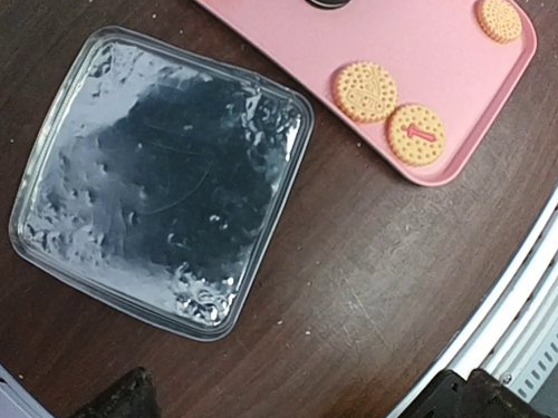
You point straight at the pink tray near 410,21 after moving 8.4 centimeters right and 10.7 centimeters up.
You point straight at the tan cookie near 414,133 after moving 7.9 centimeters right and 2.1 centimeters up.
The along-axis distance from the fingertips to the tan cookie near 414,133 works out to 20.6 centimeters.
The approach depth from the fingertips to the pink tray near 410,21 is about 25.7 centimeters.
